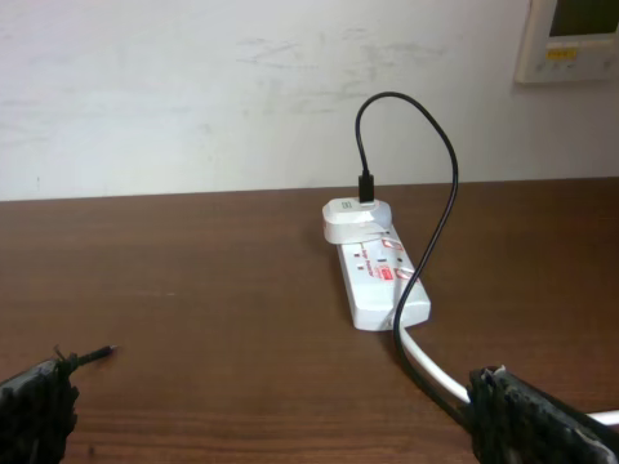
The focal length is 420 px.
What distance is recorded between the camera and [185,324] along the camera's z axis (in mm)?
365

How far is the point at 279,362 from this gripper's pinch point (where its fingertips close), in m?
0.245

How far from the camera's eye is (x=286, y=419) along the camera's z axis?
284 millimetres

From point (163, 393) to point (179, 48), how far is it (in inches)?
16.67

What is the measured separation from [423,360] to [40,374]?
27.2 centimetres

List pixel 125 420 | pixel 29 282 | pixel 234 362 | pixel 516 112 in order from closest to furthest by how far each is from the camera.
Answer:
pixel 125 420, pixel 234 362, pixel 29 282, pixel 516 112

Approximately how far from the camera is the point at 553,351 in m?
0.344

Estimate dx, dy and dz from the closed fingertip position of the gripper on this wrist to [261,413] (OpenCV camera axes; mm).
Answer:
(-26, 91, 194)

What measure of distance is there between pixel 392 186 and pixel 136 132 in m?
0.377

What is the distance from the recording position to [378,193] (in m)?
0.607

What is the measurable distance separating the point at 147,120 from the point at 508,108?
1.627 feet

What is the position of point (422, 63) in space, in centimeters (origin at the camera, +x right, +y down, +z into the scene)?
(14.5, -21.9, 55.6)

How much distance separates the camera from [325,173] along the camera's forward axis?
0.621m

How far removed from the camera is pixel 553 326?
36.8cm

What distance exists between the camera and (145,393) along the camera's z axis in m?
0.299

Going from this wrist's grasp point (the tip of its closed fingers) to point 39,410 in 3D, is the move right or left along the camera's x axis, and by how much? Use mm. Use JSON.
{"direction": "left", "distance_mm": 44}

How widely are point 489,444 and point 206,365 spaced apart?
0.885ft

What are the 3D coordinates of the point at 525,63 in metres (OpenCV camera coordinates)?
(0.273, -0.215, 0.554)

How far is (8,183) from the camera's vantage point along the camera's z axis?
592 millimetres

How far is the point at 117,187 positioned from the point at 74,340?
1.046 ft

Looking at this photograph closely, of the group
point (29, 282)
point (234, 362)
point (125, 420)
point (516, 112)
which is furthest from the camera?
point (516, 112)

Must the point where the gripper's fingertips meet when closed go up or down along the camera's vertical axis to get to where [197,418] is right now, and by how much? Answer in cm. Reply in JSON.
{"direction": "down", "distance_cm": 9.4}

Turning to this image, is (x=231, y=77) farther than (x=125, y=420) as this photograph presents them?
Yes

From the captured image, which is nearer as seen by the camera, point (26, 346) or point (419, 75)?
point (26, 346)

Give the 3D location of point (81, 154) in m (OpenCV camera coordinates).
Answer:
(-0.331, -0.113, 0.579)

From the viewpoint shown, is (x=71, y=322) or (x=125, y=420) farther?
(x=71, y=322)

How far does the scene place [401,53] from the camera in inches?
21.55
